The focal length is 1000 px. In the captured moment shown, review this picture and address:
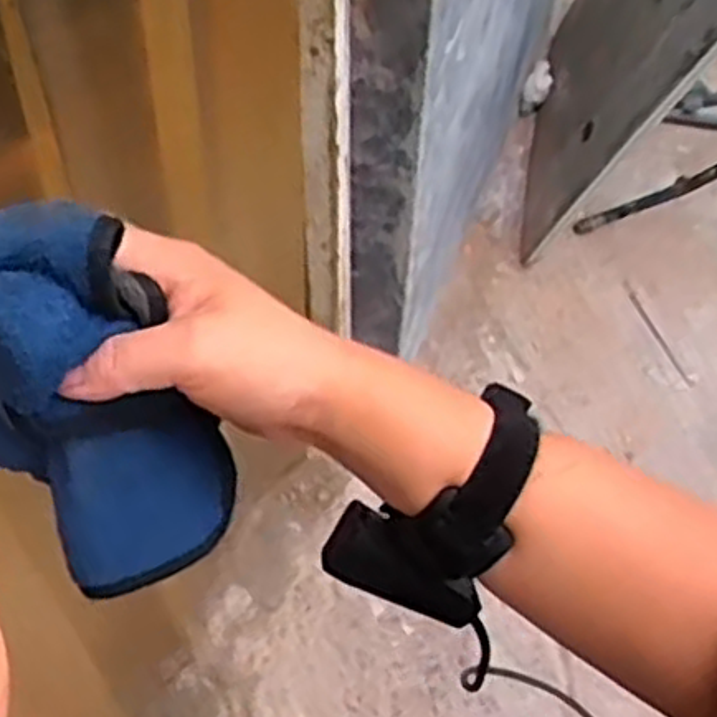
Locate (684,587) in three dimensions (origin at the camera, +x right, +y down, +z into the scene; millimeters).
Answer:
(122, 86, 375)

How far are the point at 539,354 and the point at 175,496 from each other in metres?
1.302

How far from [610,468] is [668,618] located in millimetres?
60

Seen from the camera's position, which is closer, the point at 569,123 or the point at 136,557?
the point at 136,557

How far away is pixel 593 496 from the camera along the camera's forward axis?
38.4cm

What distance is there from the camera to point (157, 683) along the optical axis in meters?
1.274

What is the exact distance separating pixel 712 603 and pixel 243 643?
1.048 meters

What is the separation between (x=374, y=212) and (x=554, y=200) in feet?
1.833

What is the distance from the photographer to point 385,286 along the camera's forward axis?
4.394 feet

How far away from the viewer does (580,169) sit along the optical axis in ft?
5.347

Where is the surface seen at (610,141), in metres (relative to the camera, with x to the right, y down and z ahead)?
(0.385, -0.331, 1.555)

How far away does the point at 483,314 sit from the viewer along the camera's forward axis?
169.4 cm

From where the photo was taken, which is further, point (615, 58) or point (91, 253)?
point (615, 58)

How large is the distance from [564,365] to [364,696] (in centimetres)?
63.1

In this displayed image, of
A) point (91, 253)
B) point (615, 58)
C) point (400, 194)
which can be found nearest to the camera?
point (91, 253)

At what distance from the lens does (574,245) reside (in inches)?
69.87

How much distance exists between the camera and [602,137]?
1579mm

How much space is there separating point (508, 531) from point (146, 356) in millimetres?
155

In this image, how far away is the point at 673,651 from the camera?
382mm

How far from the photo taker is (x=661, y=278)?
1765 millimetres

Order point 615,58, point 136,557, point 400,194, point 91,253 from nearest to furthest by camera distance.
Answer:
point 91,253
point 136,557
point 400,194
point 615,58

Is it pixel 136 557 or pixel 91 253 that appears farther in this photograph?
pixel 136 557

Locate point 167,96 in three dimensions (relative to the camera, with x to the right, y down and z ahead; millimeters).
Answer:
(-136, -186, 716)
